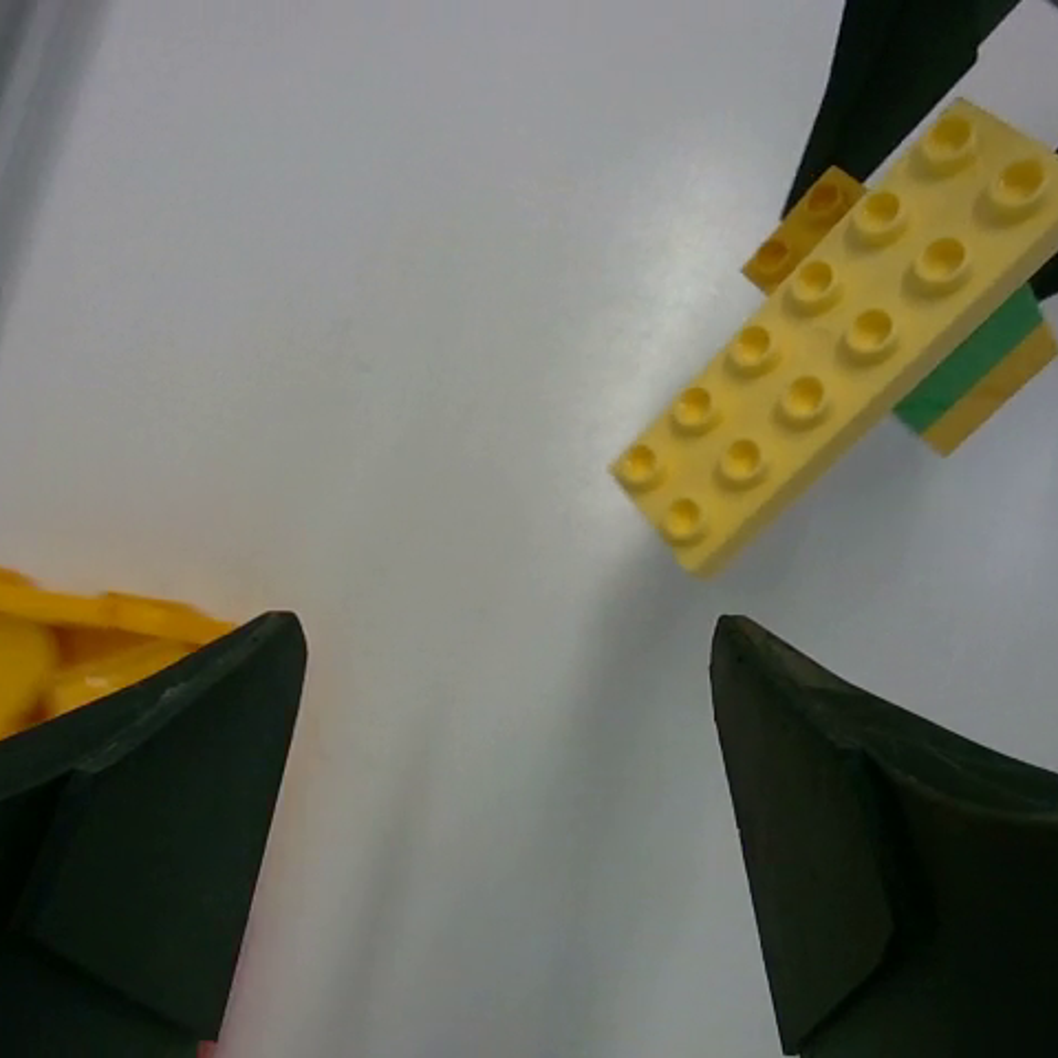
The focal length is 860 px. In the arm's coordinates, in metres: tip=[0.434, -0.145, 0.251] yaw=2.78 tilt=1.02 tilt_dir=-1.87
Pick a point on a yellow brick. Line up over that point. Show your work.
Yellow brick: at (979, 203)
Where the gripper would land: (580, 646)
Gap right in the picture ≈ 0.083 m
Gap up in the picture ≈ 0.073 m
Picture right, in the arm's axes = (cos(yaw), sin(yaw)) = (cos(2.78), sin(2.78)) = (-0.935, 0.354)
Picture up, in the arm's axes = (-sin(yaw), cos(yaw)) = (-0.354, -0.935)
Move = gap right × picture right + gap up × picture up = 0.083 × (-0.935, 0.354) + 0.073 × (-0.354, -0.935) = (-0.103, -0.039) m
New position = tip + move = (0.434, -0.145) + (-0.103, -0.039) = (0.331, -0.184) m
Length of the move = √((-0.103)² + (-0.039)²) = 0.110 m
Lined up before moving (within 0.02 m)? 0.110 ≥ 0.02, so no
